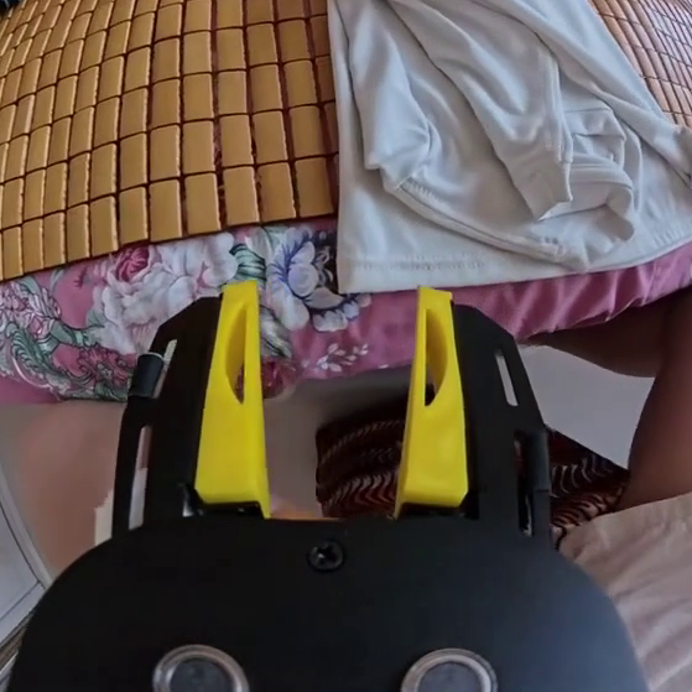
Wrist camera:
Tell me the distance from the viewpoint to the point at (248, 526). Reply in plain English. Seen from the camera, the point at (248, 526) lies at a depth of 5.6 cm.
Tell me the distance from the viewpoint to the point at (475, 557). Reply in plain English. Seen from the camera, the point at (475, 557) lies at a depth of 5.3 cm.
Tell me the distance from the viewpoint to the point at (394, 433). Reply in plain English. Seen from the camera, the point at (394, 433) lies at a depth of 66.0 cm.
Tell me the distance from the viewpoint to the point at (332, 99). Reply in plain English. Seen from the camera, the point at (332, 99) lies at a depth of 23.8 cm.
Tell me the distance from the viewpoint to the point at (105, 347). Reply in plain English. Seen from the camera, the point at (105, 347) lies at a depth of 25.8 cm.
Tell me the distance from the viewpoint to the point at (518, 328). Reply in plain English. Seen from the camera, the point at (518, 328) lies at a depth of 30.1 cm.
